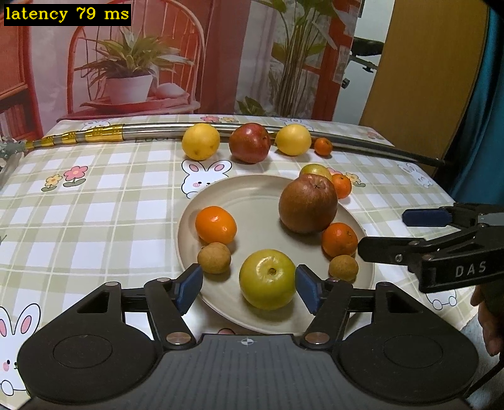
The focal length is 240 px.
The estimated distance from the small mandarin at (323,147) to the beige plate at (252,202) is 20.5 centimetres.
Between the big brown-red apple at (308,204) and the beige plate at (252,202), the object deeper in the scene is the beige plate.
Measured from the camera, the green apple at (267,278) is 14.3 centimetres away.
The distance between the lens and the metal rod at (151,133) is 35.0 centimetres.
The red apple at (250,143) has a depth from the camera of 31.0 centimetres.
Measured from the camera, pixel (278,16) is 50.1 centimetres away.
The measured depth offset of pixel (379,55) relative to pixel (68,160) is 44.3 centimetres.
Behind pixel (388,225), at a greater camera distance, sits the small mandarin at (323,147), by 9.9 centimetres.
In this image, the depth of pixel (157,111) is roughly 60.9 centimetres.
